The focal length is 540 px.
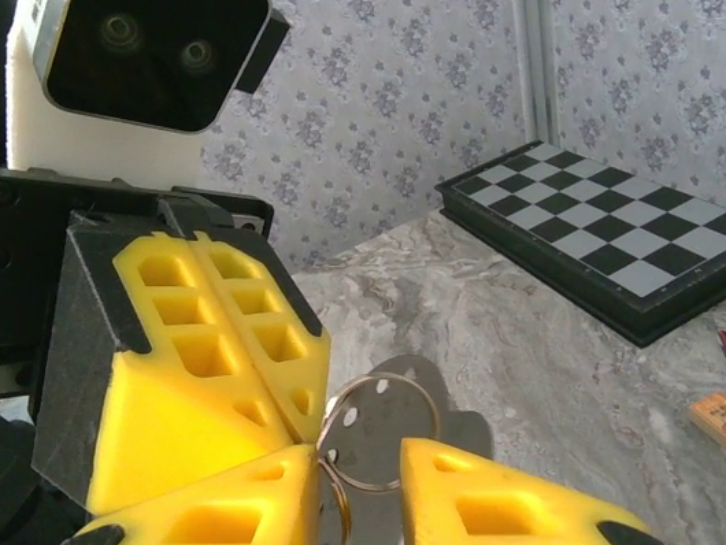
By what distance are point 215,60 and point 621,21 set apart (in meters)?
0.680

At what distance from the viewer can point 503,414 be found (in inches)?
18.39

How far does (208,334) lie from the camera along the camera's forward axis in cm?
10.6

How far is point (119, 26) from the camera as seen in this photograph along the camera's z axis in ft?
0.355

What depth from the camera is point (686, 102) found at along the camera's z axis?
617 mm

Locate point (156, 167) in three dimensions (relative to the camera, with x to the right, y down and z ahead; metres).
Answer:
(-0.057, -0.029, 0.147)

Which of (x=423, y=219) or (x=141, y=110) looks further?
(x=423, y=219)

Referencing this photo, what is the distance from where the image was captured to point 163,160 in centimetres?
14.6

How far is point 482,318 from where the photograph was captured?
57.2 centimetres

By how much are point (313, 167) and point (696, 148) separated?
1.560 feet

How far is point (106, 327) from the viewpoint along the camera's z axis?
0.095 m

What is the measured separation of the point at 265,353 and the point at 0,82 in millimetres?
134

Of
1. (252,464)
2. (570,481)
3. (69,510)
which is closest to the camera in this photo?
(252,464)

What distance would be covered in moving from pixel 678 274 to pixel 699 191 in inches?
8.84

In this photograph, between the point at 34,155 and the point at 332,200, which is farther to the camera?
the point at 332,200

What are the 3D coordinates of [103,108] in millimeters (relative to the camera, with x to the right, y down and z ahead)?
(-59, -37, 119)

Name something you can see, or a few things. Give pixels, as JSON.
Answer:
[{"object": "thin silvery split keyring", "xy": [382, 432]}]

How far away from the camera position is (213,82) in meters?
0.130
